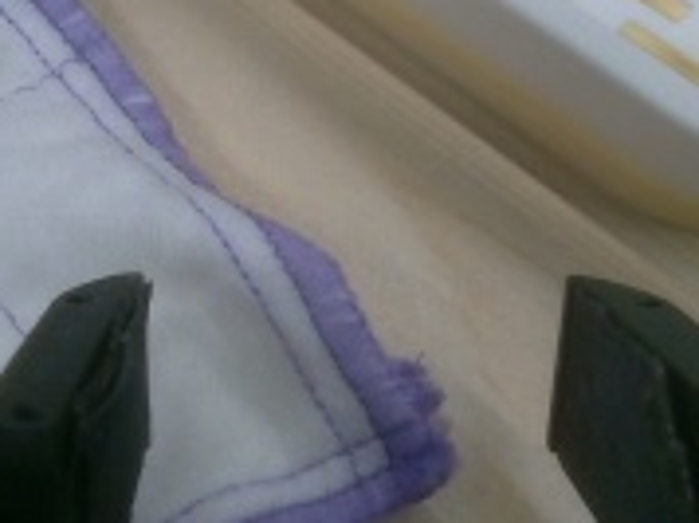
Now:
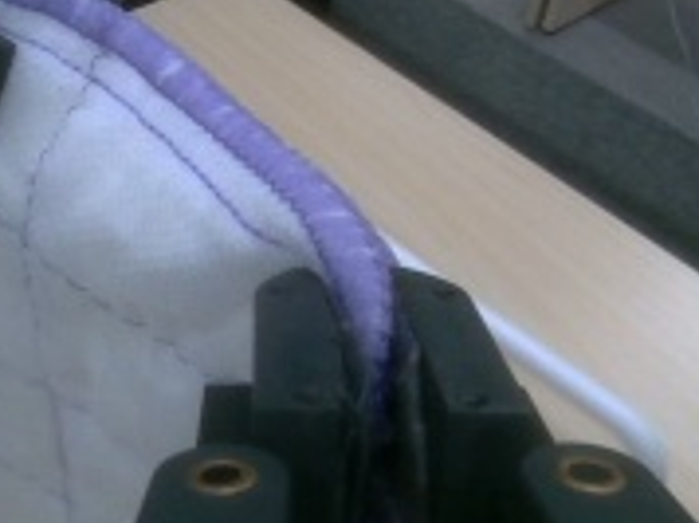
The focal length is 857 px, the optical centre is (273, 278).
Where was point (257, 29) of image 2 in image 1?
out of view
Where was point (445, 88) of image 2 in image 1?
out of view
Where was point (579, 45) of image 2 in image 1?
out of view
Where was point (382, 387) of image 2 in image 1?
on the gripper
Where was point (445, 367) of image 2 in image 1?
on the gripper
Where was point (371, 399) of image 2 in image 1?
on the gripper
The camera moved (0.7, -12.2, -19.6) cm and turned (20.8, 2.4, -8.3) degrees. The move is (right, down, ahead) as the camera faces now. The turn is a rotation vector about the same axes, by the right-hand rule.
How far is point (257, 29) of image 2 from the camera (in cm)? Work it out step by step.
In image 1: out of view, so can't triangulate
Depth by eye ≈ 63.9 cm
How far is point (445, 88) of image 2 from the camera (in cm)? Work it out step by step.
In image 1: out of view, so can't triangulate
Depth by eye ≈ 161.7 cm
